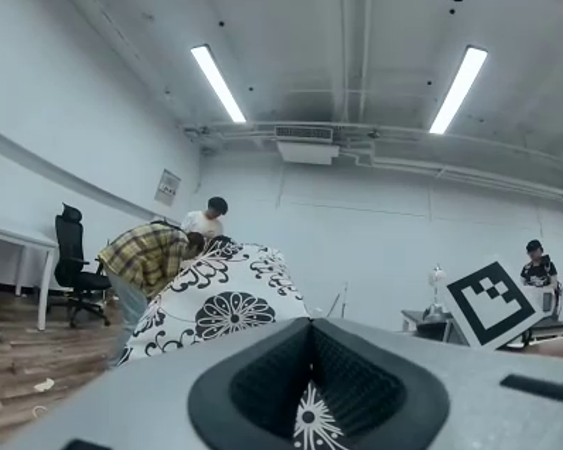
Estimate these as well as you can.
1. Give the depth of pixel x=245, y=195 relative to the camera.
3.93 metres
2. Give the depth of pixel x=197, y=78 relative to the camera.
2.66 metres
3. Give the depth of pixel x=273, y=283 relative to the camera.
0.30 metres
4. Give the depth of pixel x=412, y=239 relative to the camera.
3.01 metres
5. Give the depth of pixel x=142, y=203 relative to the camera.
3.09 metres
